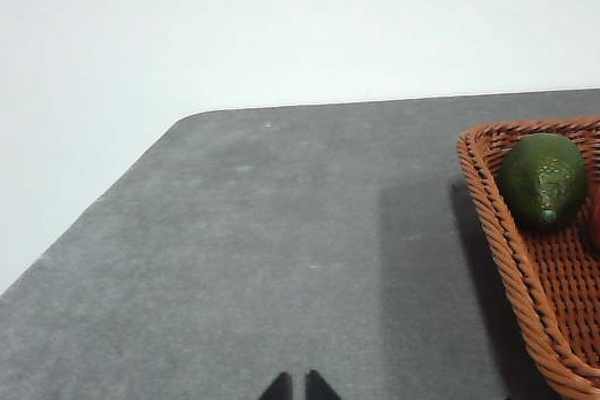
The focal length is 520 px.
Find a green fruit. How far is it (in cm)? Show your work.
Pixel: (544, 178)
Opposite edges: (542, 133), (542, 232)
Size in the image = 232 - 133 = 99 px
Real size ≈ 7.0 cm
Depth = focal length × real size / size in the image = 520 × 7.0 / 99 = 36.8 cm
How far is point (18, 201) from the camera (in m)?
0.83
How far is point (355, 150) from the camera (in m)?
0.57
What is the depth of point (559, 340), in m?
0.21
